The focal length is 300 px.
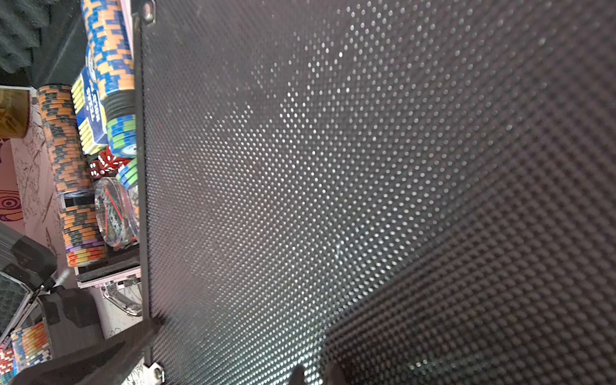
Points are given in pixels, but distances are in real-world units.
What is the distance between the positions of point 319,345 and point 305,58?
85mm

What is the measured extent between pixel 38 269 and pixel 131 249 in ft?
0.549

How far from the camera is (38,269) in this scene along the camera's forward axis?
14.17 inches

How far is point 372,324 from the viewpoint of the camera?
83 mm

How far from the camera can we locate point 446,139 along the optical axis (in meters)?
0.071

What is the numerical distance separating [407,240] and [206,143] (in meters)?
0.090

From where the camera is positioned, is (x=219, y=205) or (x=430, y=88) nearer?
(x=430, y=88)

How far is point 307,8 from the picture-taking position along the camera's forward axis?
0.309ft

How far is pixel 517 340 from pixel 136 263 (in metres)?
0.240

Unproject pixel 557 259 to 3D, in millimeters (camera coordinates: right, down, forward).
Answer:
(50, 13, 58)

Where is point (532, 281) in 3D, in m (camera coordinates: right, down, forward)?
(0.047, 0.018, 0.061)

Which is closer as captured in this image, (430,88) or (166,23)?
(430,88)

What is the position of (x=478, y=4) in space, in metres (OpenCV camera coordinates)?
(0.037, -0.038, 0.067)

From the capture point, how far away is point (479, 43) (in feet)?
0.218

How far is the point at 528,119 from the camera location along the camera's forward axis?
0.201 feet

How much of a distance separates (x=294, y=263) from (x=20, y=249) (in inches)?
16.54

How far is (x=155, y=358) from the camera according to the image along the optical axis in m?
0.161

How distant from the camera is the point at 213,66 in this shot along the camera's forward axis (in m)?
0.122

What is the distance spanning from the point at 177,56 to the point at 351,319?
0.413 feet

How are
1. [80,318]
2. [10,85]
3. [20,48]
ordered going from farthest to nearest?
[80,318]
[10,85]
[20,48]

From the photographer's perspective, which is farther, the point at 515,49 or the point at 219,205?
the point at 219,205

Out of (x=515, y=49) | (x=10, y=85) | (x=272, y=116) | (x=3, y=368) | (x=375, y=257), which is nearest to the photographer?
(x=515, y=49)

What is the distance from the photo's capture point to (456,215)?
0.070 metres
